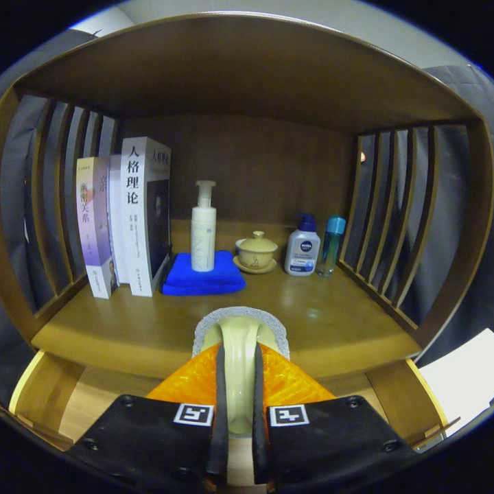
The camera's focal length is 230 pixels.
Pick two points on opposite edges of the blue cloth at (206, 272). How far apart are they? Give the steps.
Physical size ≈ 12.4 cm
Endpoints: (167, 275), (240, 271)
Apparent size = √((240 − 167)² + (275 − 271)²) = 73 px
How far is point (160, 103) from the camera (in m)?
0.291
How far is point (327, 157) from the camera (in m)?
0.426
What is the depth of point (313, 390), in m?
0.076
